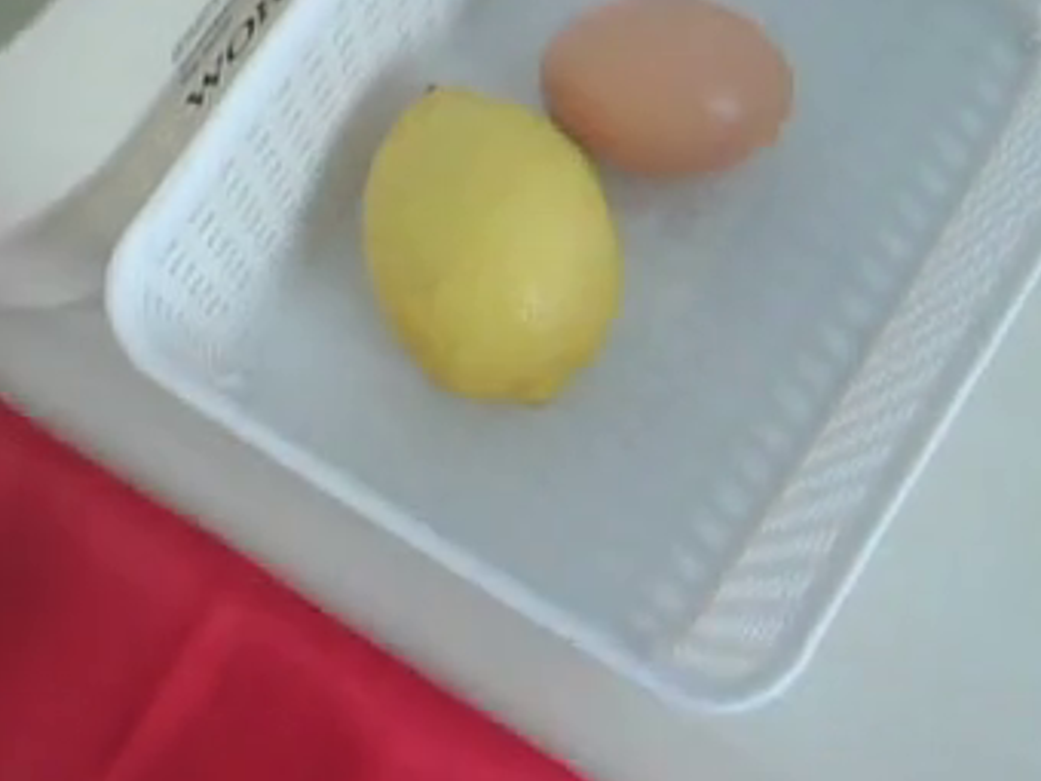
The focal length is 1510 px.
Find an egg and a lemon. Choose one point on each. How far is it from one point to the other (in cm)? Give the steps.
Egg: at (668, 81), depth ~ 33.5 cm
Lemon: at (491, 240), depth ~ 31.4 cm
Gap in the image plane ~ 5.5 cm
Depth gap = 33.5 - 31.4 = 2.1 cm
Straight-line distance = sqrt(gap in the image plane**2 + depth gap**2) = sqrt(5.5**2 + 2.1**2) = 5.9 cm
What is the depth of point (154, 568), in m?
0.350
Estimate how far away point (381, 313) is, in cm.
36.8
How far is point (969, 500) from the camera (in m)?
0.364
